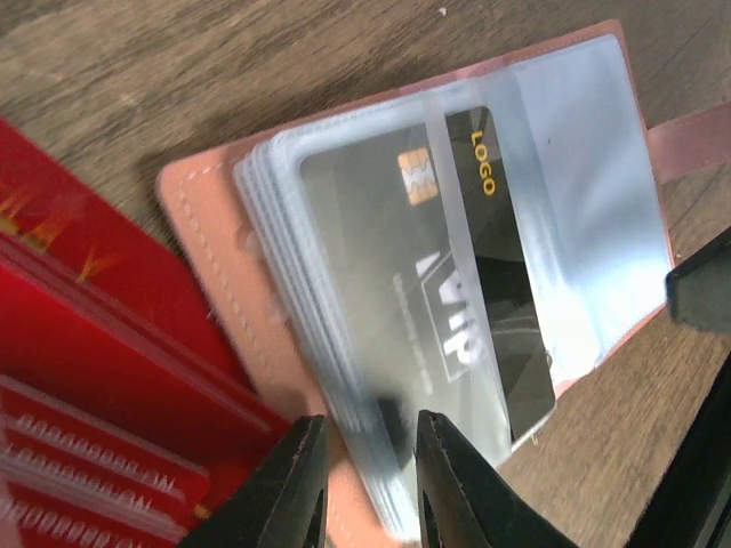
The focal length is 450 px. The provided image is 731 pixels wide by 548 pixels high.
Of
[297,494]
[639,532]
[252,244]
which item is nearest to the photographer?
[297,494]

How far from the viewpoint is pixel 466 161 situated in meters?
0.10

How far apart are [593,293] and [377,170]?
89 mm

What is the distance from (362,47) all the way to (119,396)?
9.1 cm

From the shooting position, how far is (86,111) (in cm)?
7.9

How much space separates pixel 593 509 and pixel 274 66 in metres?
0.18

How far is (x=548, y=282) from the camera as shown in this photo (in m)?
0.12

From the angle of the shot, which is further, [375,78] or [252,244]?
[375,78]

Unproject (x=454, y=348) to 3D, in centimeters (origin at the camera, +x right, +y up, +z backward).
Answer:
(1.9, -1.6, -10.4)

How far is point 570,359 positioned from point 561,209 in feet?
0.15

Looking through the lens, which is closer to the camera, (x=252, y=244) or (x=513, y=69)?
(x=252, y=244)

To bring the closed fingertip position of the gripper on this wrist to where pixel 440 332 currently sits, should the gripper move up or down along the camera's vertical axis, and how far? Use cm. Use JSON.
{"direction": "up", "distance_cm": 2.2}

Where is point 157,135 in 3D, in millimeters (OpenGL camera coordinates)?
(-41, 27, -85)

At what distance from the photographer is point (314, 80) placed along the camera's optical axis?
0.10 metres

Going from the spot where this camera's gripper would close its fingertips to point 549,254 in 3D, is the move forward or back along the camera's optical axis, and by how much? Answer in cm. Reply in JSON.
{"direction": "forward", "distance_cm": 3.0}

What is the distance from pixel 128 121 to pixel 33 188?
0.066ft

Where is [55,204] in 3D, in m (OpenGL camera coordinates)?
(-0.054, 0.012, -0.075)

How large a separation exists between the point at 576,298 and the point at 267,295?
0.310 ft

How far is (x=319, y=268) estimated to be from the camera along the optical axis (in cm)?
8.6

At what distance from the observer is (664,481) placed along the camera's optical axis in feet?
0.63

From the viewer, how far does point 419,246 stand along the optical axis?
97mm

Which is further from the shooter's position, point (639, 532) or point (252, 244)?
point (639, 532)

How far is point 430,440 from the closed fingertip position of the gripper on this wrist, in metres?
0.02

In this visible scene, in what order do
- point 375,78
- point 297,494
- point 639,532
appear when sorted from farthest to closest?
point 639,532 > point 375,78 > point 297,494

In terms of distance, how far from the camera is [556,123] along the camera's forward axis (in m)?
0.13

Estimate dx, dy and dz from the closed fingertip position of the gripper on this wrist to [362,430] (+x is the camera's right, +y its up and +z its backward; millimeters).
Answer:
(-2, 2, -1)

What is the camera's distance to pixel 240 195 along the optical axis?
0.09m
